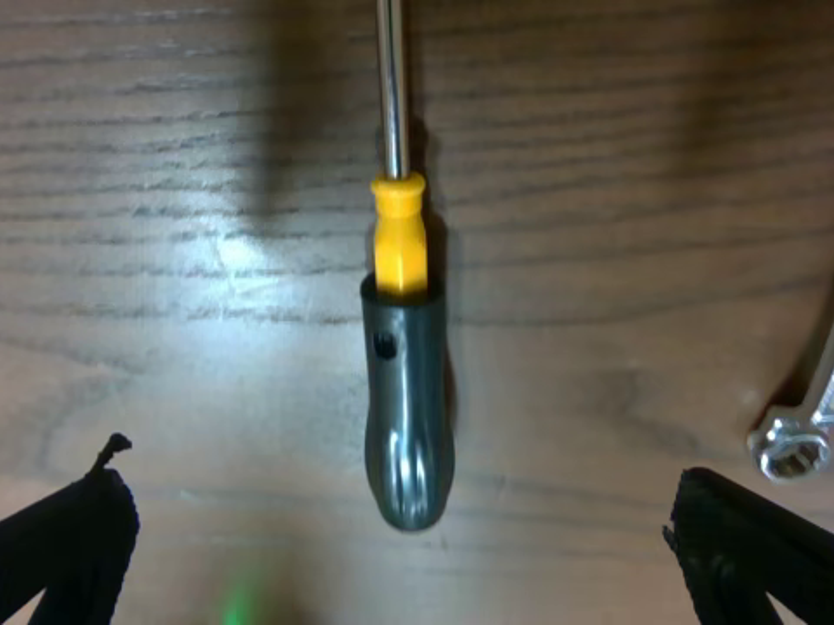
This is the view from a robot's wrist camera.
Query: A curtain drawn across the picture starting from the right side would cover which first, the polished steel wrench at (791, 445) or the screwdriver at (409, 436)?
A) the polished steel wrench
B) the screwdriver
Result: A)
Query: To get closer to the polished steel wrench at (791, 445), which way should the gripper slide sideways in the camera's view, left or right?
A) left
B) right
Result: B)
